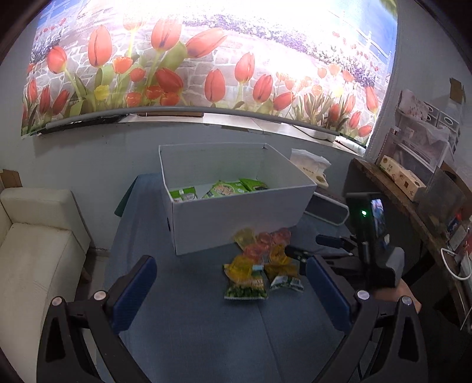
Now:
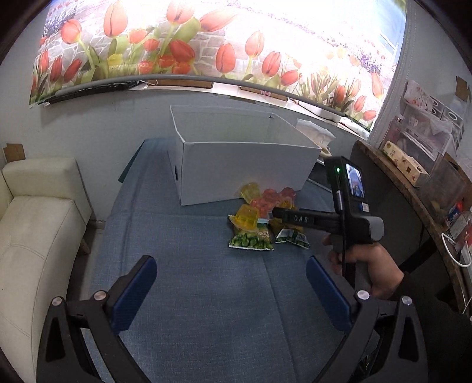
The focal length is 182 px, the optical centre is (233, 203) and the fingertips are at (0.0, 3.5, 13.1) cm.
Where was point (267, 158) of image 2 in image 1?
[260, 205]
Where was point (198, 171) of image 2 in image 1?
[189, 226]
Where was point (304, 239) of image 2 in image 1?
[299, 284]
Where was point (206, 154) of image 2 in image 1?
[196, 210]
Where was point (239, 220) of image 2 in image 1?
[234, 271]
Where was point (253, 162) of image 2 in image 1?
[246, 210]
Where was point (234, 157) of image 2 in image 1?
[225, 209]
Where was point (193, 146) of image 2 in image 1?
[182, 205]
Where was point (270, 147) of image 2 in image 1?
[264, 193]
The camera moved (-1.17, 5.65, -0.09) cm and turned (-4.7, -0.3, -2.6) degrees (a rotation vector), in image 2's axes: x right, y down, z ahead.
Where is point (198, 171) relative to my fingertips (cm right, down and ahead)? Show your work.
Match in image 1: (189, 226)
Lens distortion: small
Corrected for the turn = (189, 226) rotated by (4.7, 0.3, 2.6) degrees = (190, 209)
Shift in y = 209 - 171 = 38 px
Pixels from centre = 209 - 203 = 6 px
Depth = (focal length * move down - pixels from centre * move ahead) / shift = (182 * 5.65 - 6 * (-0.09)) / 38 = (1028.3 - (-0.54)) / 38 = 1028.84 / 38 = 27.1 cm
Right of the camera = (x - centre x) * depth / focal length = (198 - 233) * 27.1 / 182 = -5.2 cm
Down from the camera = (y - centre y) * depth / focal length = (171 - 203) * 27.1 / 182 = -4.8 cm
From the fingertips = (right, down, depth) - fingertips = (-5.2, -4.8, 27.1) - (0.0, 3.5, 13.1) = (-5.2, -8.3, 14.0) cm
Between the fingers? no
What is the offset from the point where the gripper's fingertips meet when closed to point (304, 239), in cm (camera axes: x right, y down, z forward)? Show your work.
Match in image 1: (299, 284)
Lens distortion: too large to triangulate
Depth ≈ 27.9 cm
Right of the camera ≈ 11.8 cm
Down from the camera ≈ 6.0 cm
From the fingertips = (right, down, depth) - fingertips = (11.8, 6.0, 27.9) - (0.0, 3.5, 13.1) = (11.8, 2.5, 14.8) cm
Between the fingers? no
